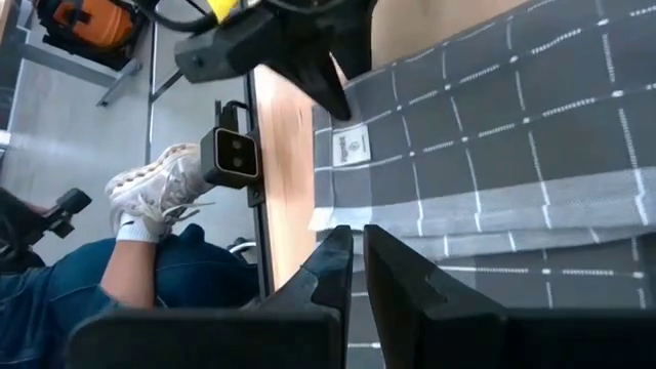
In the wrist view, the vertical jog that puts the tool tip in line with the cloth at 506,117 is 25 millimetres up.
Moving straight along its axis, the tool tip reaches the level of the cloth at 506,117 after 93 millimetres.
For the fingers to line up with the cloth at 506,117, the hand should shift 91 millimetres to the right.
